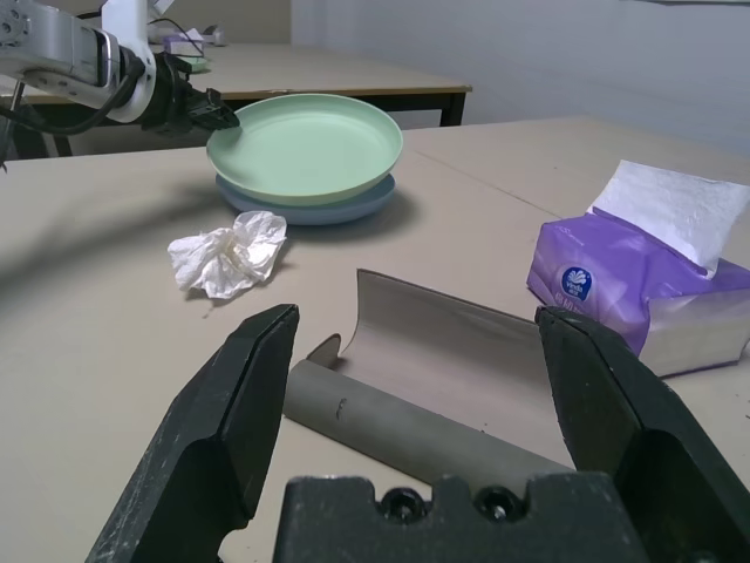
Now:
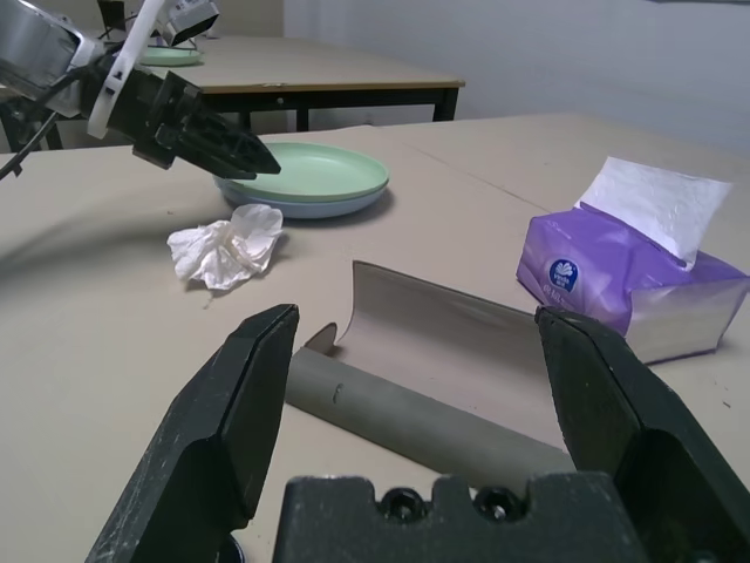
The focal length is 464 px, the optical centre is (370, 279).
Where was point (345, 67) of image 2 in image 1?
[351, 73]
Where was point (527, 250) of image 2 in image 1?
[538, 257]
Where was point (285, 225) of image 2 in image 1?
[289, 233]
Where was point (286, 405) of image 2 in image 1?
[287, 417]
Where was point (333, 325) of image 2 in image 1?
[337, 336]
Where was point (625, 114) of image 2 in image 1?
[634, 118]
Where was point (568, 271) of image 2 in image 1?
[582, 279]
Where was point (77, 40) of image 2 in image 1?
moved
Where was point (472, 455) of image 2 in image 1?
[483, 476]
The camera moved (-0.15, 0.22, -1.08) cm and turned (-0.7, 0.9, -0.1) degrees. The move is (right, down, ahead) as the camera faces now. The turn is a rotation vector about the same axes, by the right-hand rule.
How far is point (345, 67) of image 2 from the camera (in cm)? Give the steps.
In image 1: (351, 73)
Lens distortion: small
Corrected for the turn = (351, 73) rotated by (0.7, -0.9, 0.1) degrees = (344, 66)
Parallax in x = 344 - 345 = -1 px, too small to triangulate
Depth by eye ≈ 143.4 cm
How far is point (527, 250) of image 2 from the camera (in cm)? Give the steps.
In image 1: (538, 257)
Lens distortion: small
Corrected for the turn = (538, 257) rotated by (0.7, -0.9, 0.1) degrees = (530, 252)
Parallax in x = 530 - 527 = 3 px, too small to triangulate
Depth by eye ≈ 37.2 cm
